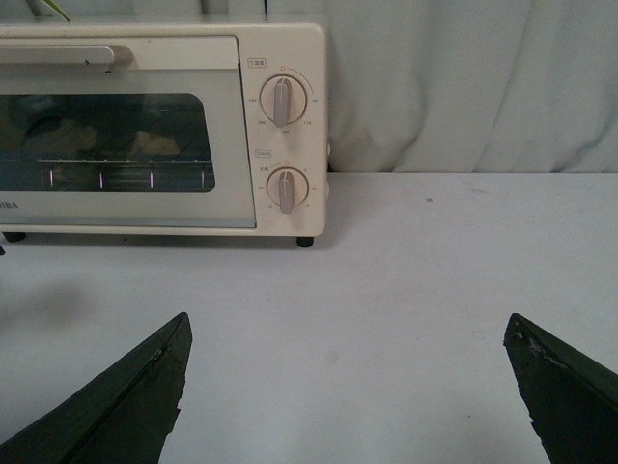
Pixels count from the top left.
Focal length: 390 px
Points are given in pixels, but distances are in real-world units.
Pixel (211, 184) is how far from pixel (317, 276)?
127mm.
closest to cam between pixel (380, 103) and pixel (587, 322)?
Pixel (587, 322).
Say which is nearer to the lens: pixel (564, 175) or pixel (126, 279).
Pixel (126, 279).
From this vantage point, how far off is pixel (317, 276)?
357mm.
